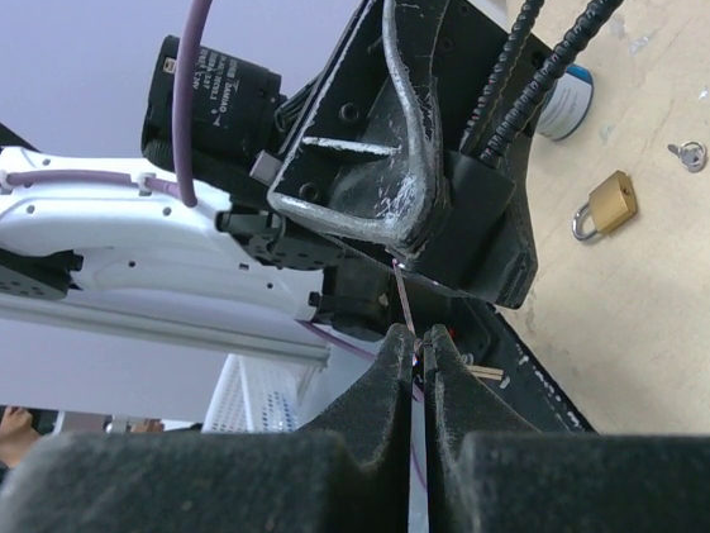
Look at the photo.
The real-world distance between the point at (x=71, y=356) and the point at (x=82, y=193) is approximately 26.6 inches.
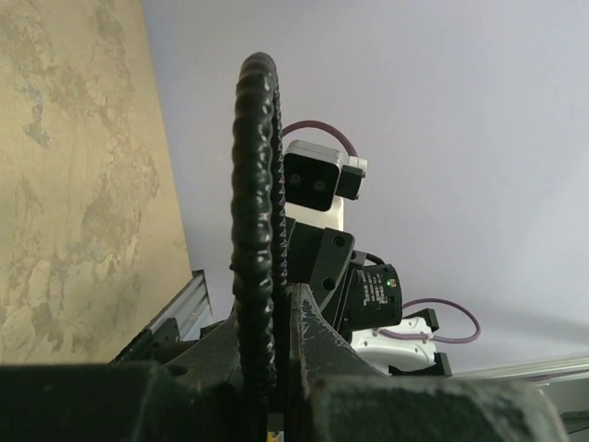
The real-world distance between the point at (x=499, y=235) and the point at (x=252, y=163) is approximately 31.0 inches.
